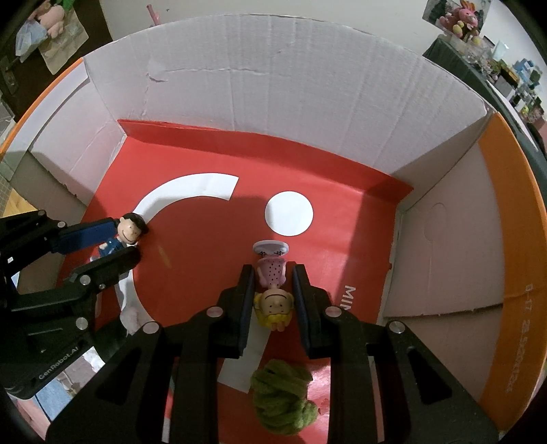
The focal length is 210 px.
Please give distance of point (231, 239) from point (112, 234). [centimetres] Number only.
9.3
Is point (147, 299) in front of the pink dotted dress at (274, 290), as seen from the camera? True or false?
False.
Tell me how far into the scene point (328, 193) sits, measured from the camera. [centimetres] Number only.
14.7
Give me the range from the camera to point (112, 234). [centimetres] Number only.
12.6
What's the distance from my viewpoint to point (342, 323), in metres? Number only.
0.065
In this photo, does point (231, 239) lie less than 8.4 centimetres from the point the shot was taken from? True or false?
False.
